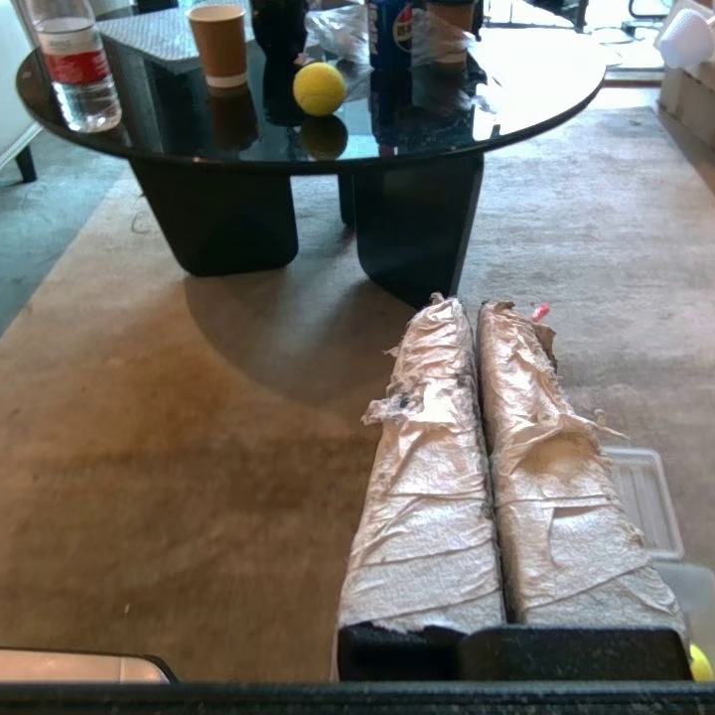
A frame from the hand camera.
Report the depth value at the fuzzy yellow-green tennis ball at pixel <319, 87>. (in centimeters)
81.2 centimeters

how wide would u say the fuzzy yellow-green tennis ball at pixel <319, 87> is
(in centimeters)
6.7 centimeters

